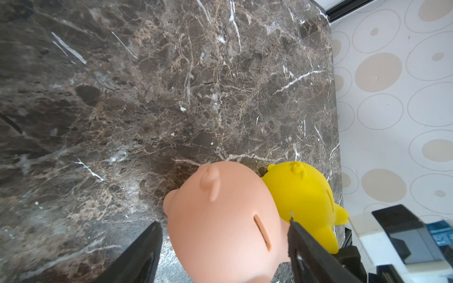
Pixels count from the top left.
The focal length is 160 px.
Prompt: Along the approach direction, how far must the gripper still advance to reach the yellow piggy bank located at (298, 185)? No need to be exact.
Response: 10 centimetres

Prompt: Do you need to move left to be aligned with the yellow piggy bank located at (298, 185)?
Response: no

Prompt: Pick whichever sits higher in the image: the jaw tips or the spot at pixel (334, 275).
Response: the jaw tips

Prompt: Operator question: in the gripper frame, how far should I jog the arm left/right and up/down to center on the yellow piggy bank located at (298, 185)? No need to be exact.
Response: right 10 centimetres, then down 5 centimetres

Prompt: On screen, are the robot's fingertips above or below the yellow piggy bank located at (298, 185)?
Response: below

